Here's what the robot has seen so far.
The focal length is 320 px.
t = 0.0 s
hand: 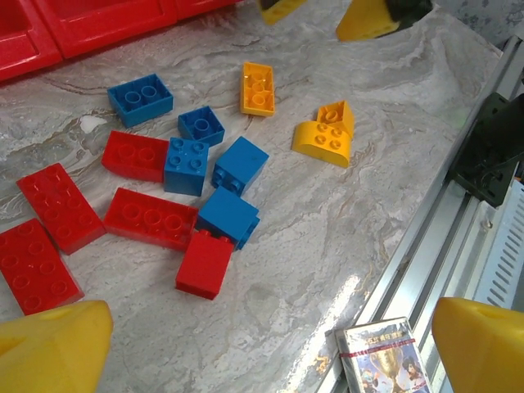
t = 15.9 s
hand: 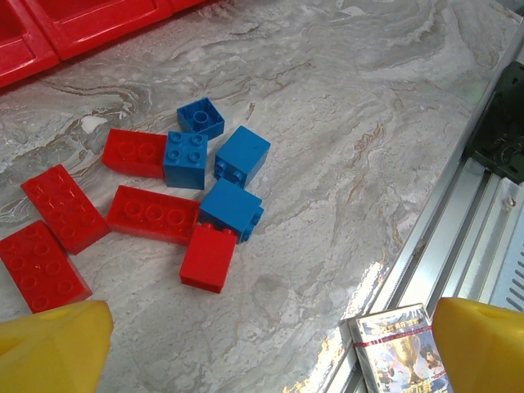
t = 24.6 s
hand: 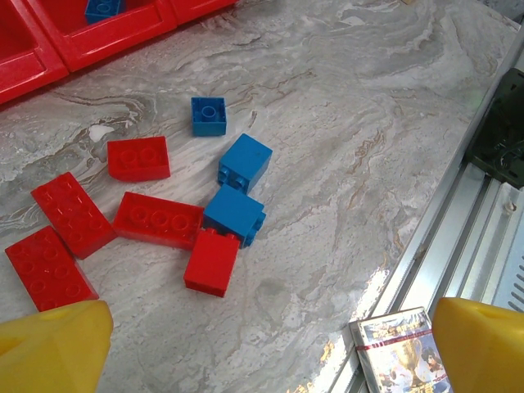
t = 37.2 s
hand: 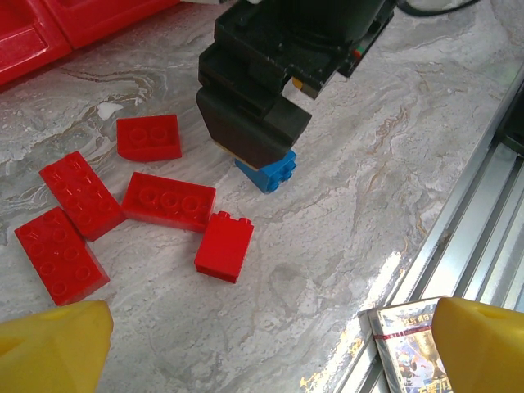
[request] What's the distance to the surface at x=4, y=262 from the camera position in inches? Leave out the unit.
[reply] 9.0
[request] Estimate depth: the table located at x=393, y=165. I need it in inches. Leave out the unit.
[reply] 12.1
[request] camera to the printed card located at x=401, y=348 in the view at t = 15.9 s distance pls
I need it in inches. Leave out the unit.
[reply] 9.3
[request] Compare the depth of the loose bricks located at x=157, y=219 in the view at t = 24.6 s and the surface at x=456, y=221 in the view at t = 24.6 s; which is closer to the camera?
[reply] loose bricks located at x=157, y=219 in the view at t = 24.6 s
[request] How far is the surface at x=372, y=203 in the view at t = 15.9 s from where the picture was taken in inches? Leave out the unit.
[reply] 12.1
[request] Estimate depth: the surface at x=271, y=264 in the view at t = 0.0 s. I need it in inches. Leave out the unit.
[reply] 10.9
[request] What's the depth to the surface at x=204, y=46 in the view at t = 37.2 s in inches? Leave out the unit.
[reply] 13.1
